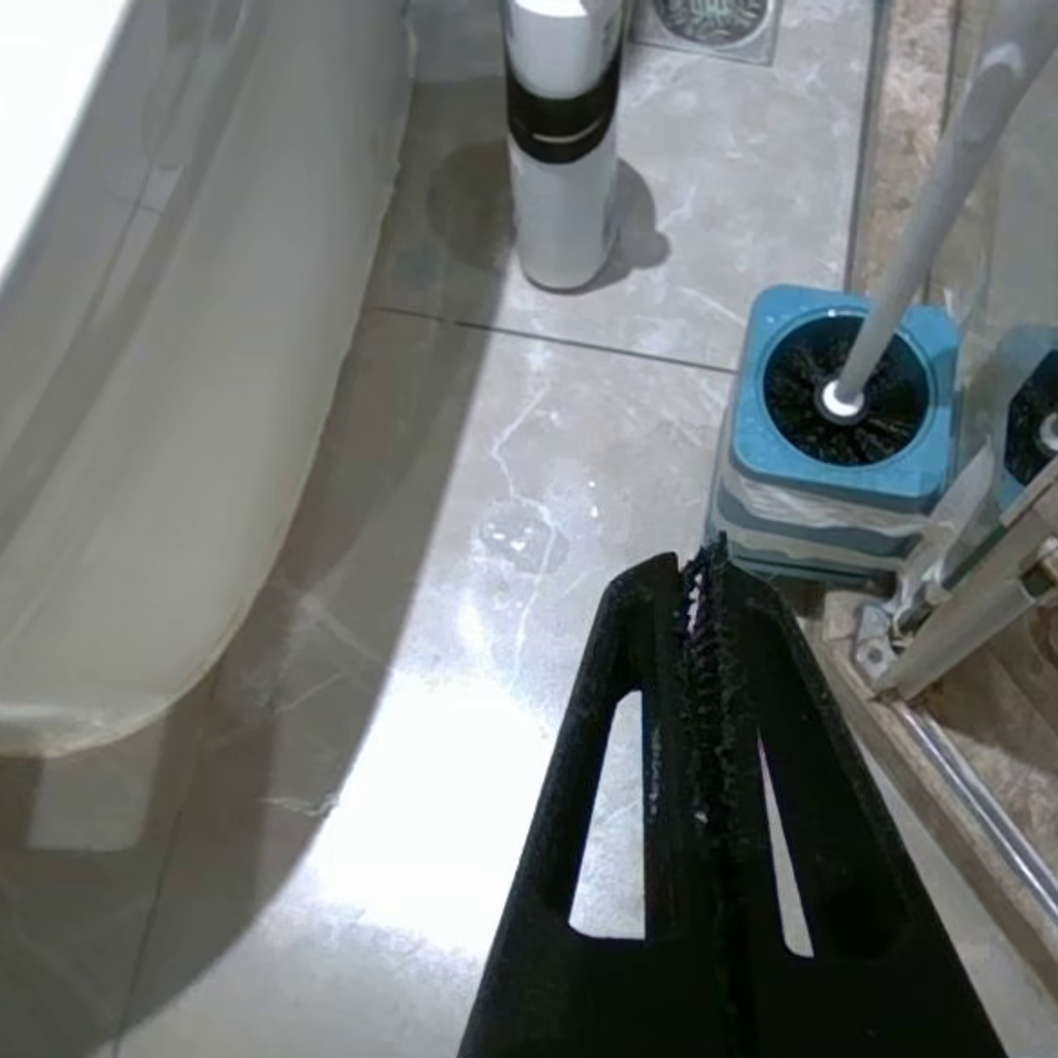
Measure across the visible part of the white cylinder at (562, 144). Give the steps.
Physical span ≈ 5.3 cm
Endpoints: (510, 144), (614, 144)
Span in the image = 614 − 510 = 104 px
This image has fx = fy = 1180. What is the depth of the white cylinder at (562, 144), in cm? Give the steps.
Depth = focal length × physical span ÷ span in the image = 1180 × 5.3 ÷ 104 = 60.1 cm
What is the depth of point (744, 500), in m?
0.549
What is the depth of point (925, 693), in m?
0.601
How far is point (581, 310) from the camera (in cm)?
72.5
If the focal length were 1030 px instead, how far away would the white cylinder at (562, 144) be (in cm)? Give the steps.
Depth = focal length × physical span ÷ span in the image = 1030 × 5.3 ÷ 104 = 52.5 cm
